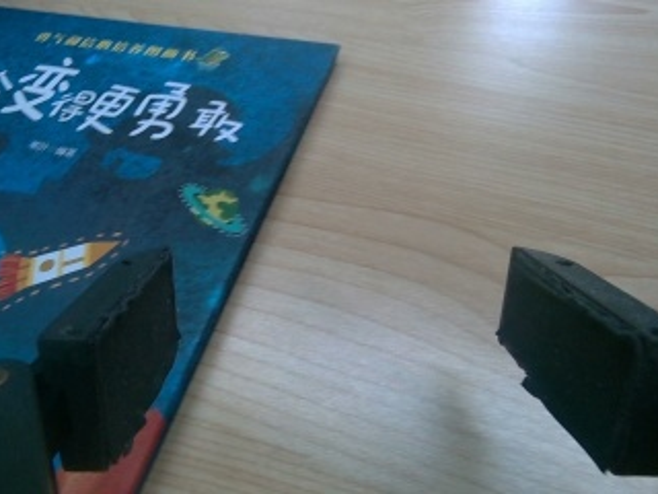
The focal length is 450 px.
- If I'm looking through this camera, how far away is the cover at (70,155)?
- 16.9 cm.
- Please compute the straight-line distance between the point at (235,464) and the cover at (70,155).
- 13.2 cm.
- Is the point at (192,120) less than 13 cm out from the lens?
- No.
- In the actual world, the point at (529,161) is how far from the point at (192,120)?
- 13.2 cm.
